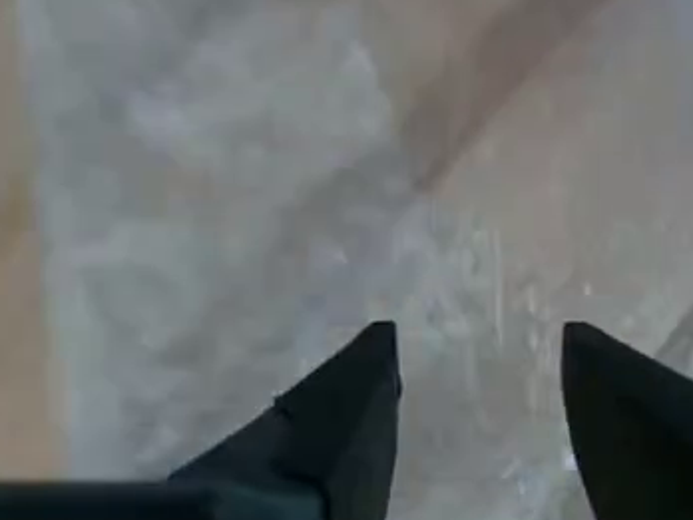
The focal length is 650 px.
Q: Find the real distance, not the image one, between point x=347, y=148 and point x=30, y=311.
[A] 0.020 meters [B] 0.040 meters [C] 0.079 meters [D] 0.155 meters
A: [C] 0.079 meters
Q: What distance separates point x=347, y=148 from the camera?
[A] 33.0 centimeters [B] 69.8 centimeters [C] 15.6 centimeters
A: [C] 15.6 centimeters
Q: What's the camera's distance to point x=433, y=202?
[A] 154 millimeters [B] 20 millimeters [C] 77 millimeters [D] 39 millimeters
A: [A] 154 millimeters
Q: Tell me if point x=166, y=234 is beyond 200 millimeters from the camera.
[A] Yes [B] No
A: [B] No
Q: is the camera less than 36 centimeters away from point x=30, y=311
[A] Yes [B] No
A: [A] Yes
